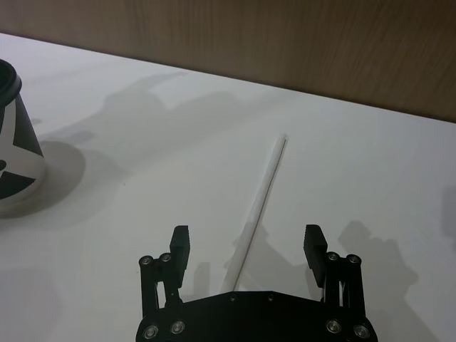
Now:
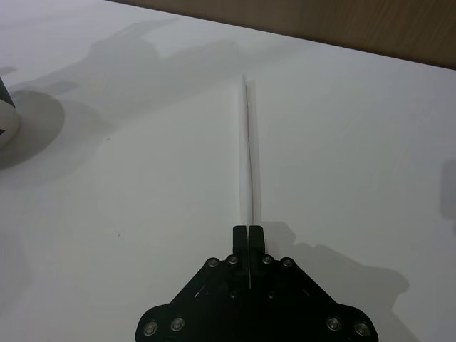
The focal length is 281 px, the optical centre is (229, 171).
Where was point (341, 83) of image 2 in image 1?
[328, 130]
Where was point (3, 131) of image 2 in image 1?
[34, 179]
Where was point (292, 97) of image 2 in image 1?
[285, 143]
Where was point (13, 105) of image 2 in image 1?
[41, 155]
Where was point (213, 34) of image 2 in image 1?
[214, 87]
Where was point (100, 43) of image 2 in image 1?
[114, 96]
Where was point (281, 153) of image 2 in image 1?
[277, 195]
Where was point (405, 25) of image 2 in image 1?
[380, 80]
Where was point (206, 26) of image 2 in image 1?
[207, 79]
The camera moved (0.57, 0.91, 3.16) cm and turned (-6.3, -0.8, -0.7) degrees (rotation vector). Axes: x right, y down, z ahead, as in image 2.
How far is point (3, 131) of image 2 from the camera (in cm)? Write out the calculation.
In image 1: (34, 179)
Lens distortion: small
Corrected for the turn = (34, 179) rotated by (6.3, 0.8, 0.7) degrees = (39, 146)
Shift in x = 39 - 3 = 36 px
Pixels from centre = 39 - 229 = -190 px
Depth = (focal length * move right - pixels from centre * move ahead) / shift = (281 * 0.57 - (-190) * 3.16) / 36 = (160.17 - (-600.4)) / 36 = 760.57 / 36 = 21.1 cm
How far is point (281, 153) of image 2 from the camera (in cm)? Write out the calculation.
In image 1: (277, 195)
Lens distortion: small
Corrected for the turn = (277, 195) rotated by (6.3, 0.8, 0.7) degrees = (281, 165)
Shift in y = 165 - 153 = 12 px
Pixels from centre = 165 - 171 = -6 px
Depth = (focal length * move down - pixels from centre * move ahead) / shift = (281 * 0.91 - (-6) * 3.16) / 12 = (255.71 - (-18.96)) / 12 = 274.67 / 12 = 22.9 cm
